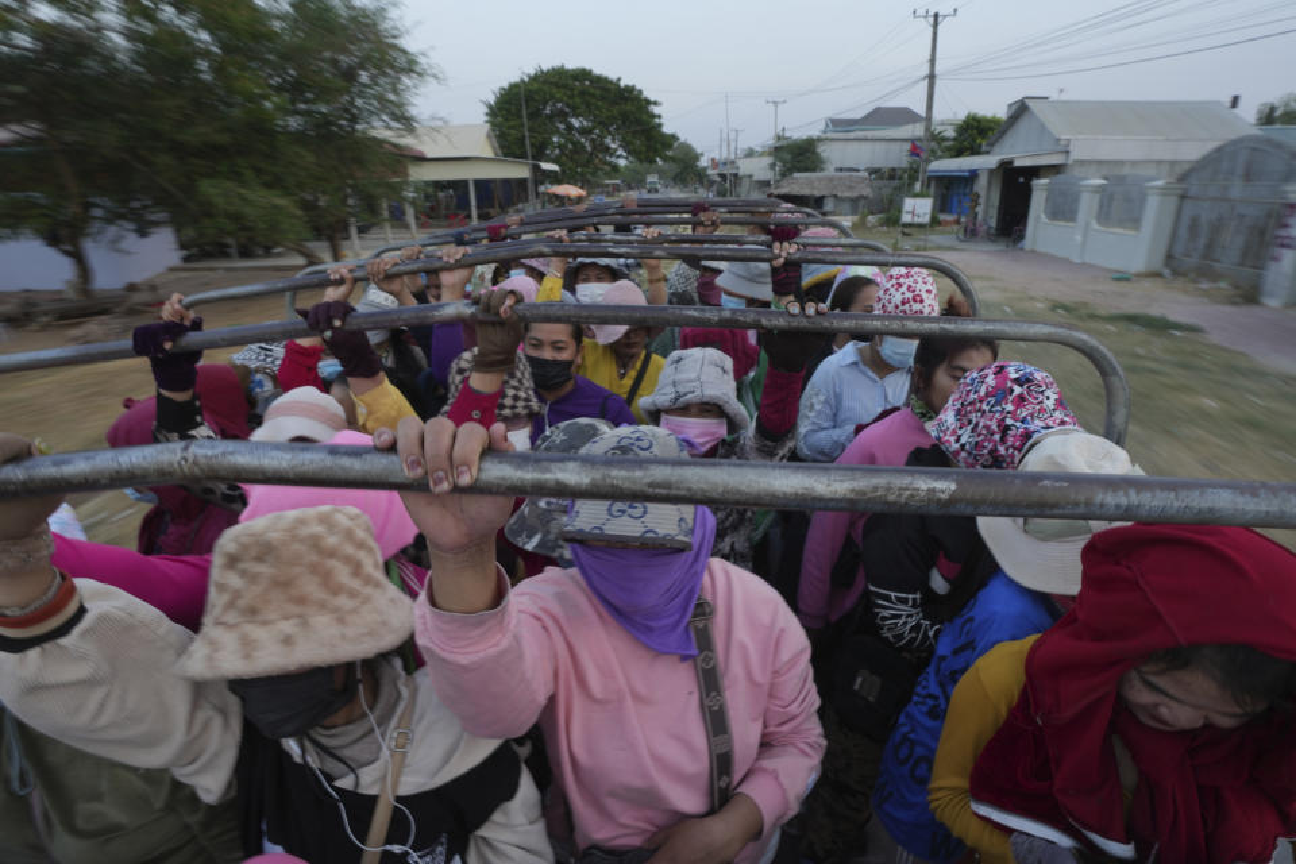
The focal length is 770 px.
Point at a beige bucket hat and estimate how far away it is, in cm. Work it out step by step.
Position in the image: (1053, 536)
Opposite edges: (1019, 583), (1092, 435)
Size in pixels = √((1092 − 1019)² + (583 − 435)²) = 165 px
True size ≈ 25.7 cm
Distance from the camera = focal length × true size ÷ size in pixels = 770 × 25.7 ÷ 165 = 119.9 cm
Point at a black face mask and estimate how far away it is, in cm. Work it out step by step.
Position in the image: (293, 699)
Opposite edges: (243, 708), (355, 690)
Size in pixels = √((355 − 243)² + (708 − 690)²) = 113 px
True size ≈ 15.4 cm
Distance from the camera = focal length × true size ÷ size in pixels = 770 × 15.4 ÷ 113 = 104.9 cm
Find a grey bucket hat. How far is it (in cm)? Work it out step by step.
Position in the image: (632, 512)
Opposite edges: (625, 544), (645, 427)
Size in pixels = √((645 − 625)² + (544 − 427)²) = 119 px
True size ≈ 17.0 cm
Distance from the camera = focal length × true size ÷ size in pixels = 770 × 17.0 ÷ 119 = 110.0 cm
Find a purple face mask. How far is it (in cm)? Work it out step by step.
Position in the image: (651, 586)
Opposite edges: (585, 582), (701, 587)
Size in pixels = √((701 − 585)² + (587 − 582)²) = 116 px
True size ≈ 17.2 cm
Distance from the camera = focal length × true size ÷ size in pixels = 770 × 17.2 ÷ 116 = 114.2 cm
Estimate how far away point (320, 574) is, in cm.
106.4
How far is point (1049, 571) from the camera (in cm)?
119.7
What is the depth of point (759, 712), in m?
1.226
